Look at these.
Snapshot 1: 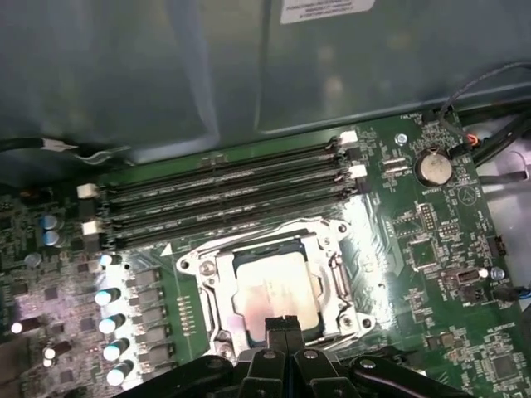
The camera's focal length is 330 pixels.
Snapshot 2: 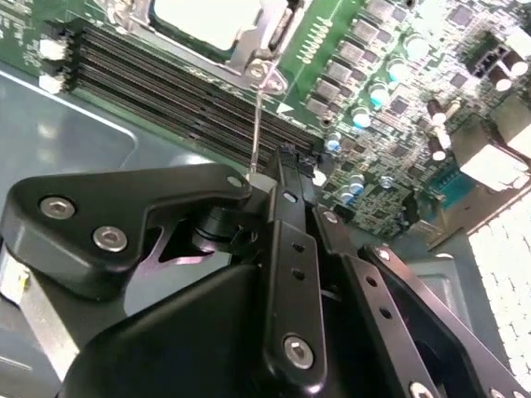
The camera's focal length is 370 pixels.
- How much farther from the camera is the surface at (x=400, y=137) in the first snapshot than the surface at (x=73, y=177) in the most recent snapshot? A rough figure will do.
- 13cm
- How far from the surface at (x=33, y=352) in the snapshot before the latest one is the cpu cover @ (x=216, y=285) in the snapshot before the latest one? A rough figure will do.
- 10cm
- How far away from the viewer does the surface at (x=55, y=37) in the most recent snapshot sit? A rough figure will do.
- 17cm
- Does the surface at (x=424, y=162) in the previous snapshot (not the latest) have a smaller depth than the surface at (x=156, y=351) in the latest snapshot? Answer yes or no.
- No
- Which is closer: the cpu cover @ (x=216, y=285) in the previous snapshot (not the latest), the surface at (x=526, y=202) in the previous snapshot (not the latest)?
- The cpu cover @ (x=216, y=285) in the previous snapshot (not the latest)
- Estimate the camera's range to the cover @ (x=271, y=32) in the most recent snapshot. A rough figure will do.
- 17cm
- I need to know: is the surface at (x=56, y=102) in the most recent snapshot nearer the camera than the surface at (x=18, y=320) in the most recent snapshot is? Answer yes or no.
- No
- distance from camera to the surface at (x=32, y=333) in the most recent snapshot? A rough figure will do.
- 7cm
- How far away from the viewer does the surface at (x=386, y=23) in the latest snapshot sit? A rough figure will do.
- 16cm
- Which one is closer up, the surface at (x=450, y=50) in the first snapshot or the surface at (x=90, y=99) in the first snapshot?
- The surface at (x=90, y=99) in the first snapshot
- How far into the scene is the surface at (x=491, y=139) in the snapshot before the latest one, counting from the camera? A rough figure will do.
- 22cm
